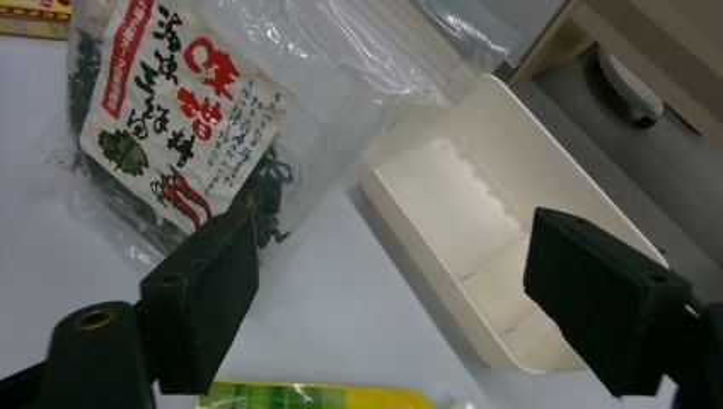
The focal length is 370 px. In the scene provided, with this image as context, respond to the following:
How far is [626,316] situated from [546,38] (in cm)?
150.7

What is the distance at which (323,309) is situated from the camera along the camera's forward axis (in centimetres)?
29.3

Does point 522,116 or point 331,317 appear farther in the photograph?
point 522,116

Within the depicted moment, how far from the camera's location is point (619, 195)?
1337 millimetres

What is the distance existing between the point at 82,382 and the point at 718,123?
146.8 centimetres

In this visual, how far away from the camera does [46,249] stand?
0.265m

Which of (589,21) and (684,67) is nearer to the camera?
(684,67)

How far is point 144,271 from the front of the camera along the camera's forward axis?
0.899ft

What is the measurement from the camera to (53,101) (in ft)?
1.049

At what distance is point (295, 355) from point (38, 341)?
0.545 ft

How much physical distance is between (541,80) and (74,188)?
5.523 ft

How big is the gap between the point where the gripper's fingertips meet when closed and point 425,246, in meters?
0.184

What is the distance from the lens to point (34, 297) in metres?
0.250

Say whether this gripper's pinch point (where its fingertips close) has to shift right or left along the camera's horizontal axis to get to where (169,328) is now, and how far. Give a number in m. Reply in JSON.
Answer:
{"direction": "left", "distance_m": 0.043}

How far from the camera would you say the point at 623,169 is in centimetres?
140.6

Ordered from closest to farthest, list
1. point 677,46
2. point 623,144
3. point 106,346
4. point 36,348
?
point 106,346 → point 36,348 → point 677,46 → point 623,144

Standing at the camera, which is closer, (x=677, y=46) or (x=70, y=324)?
(x=70, y=324)

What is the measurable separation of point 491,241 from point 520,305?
64 millimetres

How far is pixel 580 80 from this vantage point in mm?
1622

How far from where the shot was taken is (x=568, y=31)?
1352 millimetres

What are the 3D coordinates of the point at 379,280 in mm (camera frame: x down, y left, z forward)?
(65, -16, 316)

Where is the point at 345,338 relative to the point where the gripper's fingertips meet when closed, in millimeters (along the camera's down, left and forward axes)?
(98, 21, 175)

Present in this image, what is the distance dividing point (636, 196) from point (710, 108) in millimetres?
395

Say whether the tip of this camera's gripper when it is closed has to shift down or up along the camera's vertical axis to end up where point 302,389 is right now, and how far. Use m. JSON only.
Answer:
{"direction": "down", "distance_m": 0.117}

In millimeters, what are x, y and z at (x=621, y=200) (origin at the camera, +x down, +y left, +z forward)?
(-13, -940, 1326)

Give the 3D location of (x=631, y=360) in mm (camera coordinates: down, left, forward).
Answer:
(29, -50, 67)

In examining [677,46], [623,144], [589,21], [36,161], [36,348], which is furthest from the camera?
[623,144]
